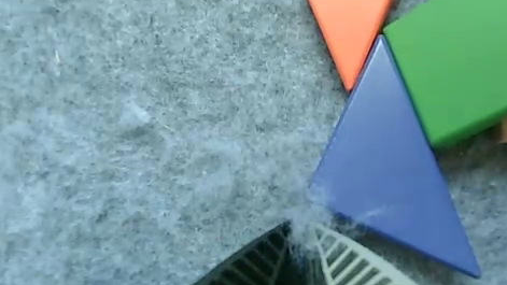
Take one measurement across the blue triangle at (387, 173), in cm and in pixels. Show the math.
Actual size ~ 3.0 cm
Edge pixels: (322, 201), (433, 154)
Size in pixels = sqrt((433 - 322)**2 + (201 - 154)**2) = 121 px
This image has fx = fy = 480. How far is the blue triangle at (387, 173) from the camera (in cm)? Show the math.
Depth = focal length * actual size / size in pixels = 480 * 3.0 / 121 = 11.9 cm
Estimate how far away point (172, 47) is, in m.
0.14
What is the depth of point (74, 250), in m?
0.14
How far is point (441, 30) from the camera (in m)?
0.12
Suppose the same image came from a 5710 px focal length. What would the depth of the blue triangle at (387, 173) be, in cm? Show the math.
Depth = focal length * actual size / size in pixels = 5710 * 3.0 / 121 = 141.6 cm
